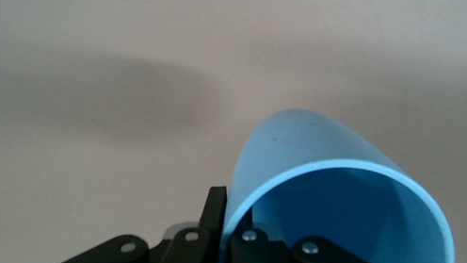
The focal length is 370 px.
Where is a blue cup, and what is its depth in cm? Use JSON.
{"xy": [345, 208], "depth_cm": 18.6}
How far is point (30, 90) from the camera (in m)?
0.312
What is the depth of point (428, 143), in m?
0.377
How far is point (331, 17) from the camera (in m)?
0.331
